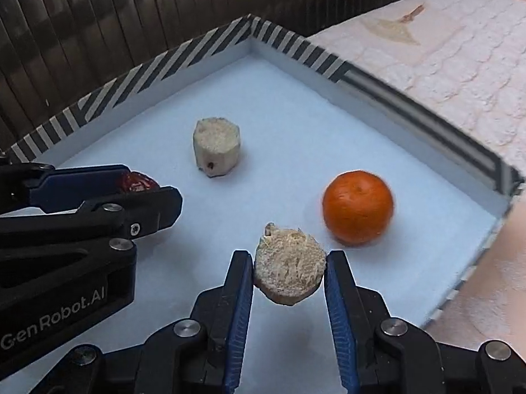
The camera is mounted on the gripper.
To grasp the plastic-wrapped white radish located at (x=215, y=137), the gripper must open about 2.5 cm.
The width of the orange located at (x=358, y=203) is 3.3 cm.
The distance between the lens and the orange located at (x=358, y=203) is 14.6 cm.
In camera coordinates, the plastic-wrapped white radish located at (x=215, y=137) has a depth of 18.6 cm.
